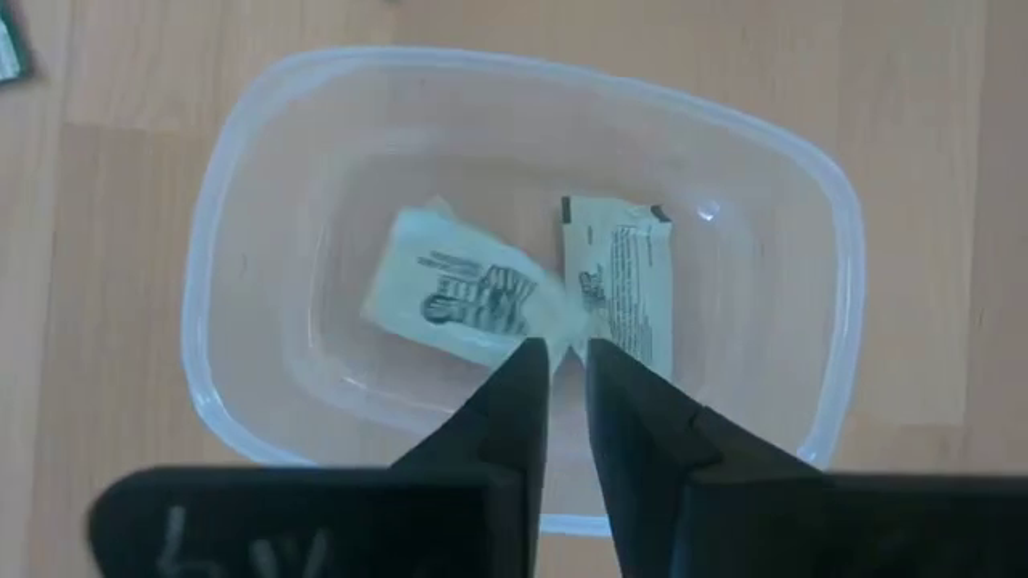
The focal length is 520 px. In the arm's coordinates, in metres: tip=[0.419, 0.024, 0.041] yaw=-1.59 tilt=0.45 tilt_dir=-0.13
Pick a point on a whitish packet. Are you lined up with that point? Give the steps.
Whitish packet: pixel (619, 272)
Spot straight below the gripper: (541, 364)
Error right in the image ≈ 0.021 m
Error up in the image ≈ 0.025 m
Image right, in the arm's axes = (cos(yaw), sin(yaw)) = (cos(-1.59), sin(-1.59)) = (-0.019, -1.000)
Image up, in the arm's axes = (-sin(yaw), cos(yaw)) = (1.000, -0.019)
Move = error right × image right + error up × image up = 0.021 × (-0.019, -1.000) + 0.025 × (1.000, -0.019) = (0.025, -0.021) m
New position = tip + move = (0.419, 0.024) + (0.025, -0.021) = (0.444, 0.003) m
Length of the move = √(0.025² + (-0.021)²) = 0.033 m
Lined up (within 0.02 m)? 0.033 ≥ 0.02, so no
